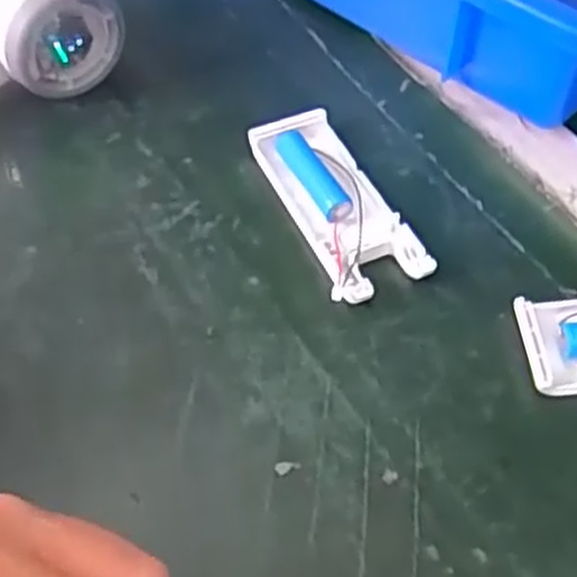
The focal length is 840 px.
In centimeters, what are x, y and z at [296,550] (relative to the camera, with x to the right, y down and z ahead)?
(0.3, 8.6, 28.6)

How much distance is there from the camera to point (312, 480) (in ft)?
0.990

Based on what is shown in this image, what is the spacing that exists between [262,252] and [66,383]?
9.4 centimetres

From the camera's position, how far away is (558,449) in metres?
0.306

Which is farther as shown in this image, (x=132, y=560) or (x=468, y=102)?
(x=468, y=102)

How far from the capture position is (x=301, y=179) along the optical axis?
38.0 cm

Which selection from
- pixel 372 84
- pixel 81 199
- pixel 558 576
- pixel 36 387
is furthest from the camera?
pixel 372 84

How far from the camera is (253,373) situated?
32.5 centimetres

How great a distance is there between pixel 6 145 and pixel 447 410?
235 millimetres

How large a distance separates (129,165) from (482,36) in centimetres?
17.5

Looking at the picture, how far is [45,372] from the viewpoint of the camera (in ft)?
1.078

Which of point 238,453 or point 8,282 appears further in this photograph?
point 8,282

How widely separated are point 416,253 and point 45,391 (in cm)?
15.4

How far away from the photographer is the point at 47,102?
410mm

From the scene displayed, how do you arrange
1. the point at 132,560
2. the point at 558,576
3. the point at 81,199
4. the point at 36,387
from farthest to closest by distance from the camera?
the point at 81,199
the point at 36,387
the point at 558,576
the point at 132,560

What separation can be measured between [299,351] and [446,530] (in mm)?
86

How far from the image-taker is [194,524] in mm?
291

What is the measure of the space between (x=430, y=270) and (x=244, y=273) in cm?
7.7

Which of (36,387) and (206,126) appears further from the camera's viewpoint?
(206,126)

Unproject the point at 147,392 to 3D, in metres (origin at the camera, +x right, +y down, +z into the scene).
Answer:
(-0.052, 0.038, 0.323)

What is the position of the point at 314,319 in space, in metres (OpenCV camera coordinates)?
(0.011, 0.012, 0.337)

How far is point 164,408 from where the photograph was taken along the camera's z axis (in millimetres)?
319

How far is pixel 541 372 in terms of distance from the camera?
12.34 inches
